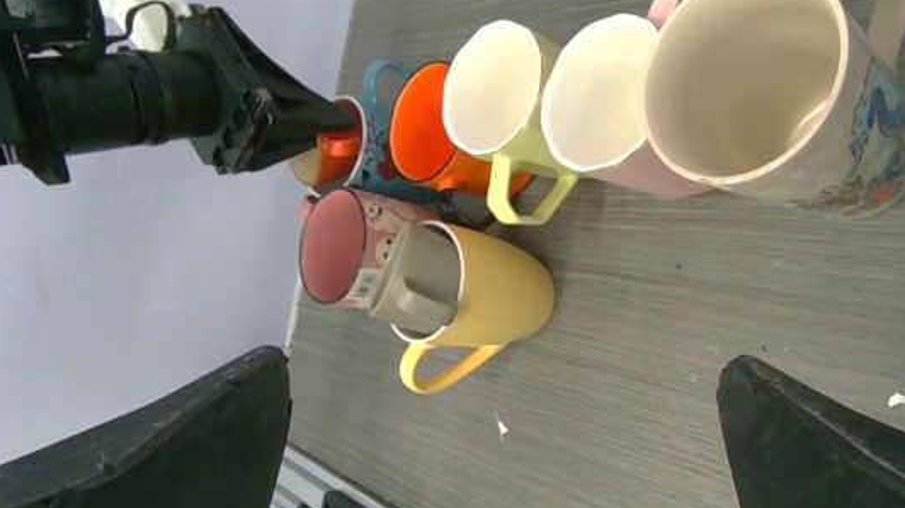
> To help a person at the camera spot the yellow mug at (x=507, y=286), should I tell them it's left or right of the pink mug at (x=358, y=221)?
right
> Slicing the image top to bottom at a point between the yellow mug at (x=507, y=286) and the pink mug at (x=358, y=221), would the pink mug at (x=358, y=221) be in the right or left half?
left
